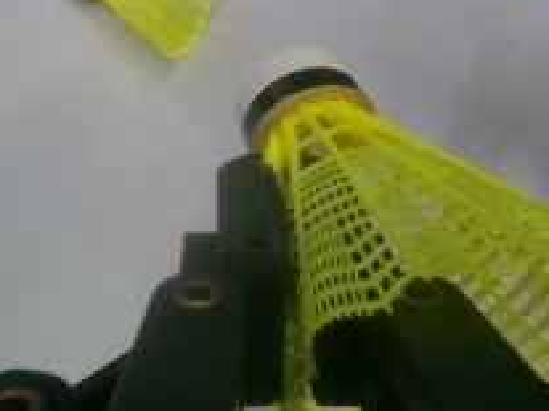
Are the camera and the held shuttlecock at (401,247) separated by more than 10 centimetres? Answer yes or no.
No.
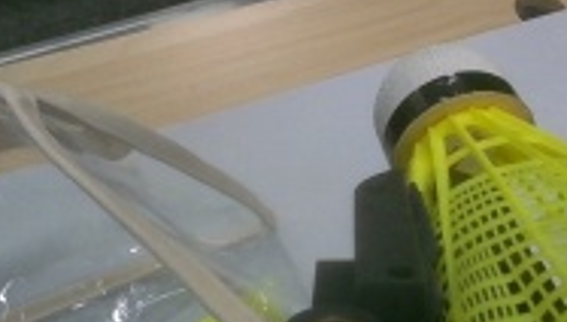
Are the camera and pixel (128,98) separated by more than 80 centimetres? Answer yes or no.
No.
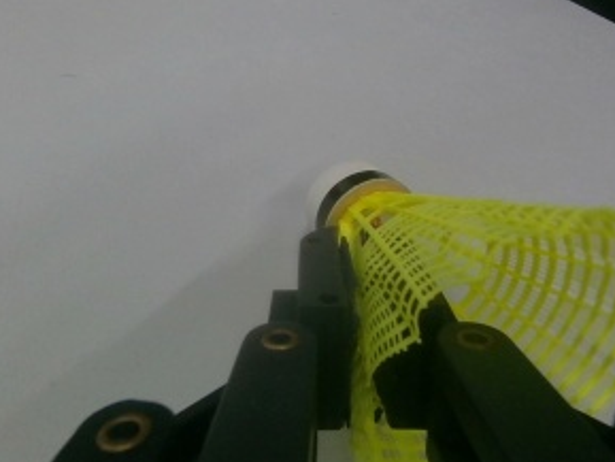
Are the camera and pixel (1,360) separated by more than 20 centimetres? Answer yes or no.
No.
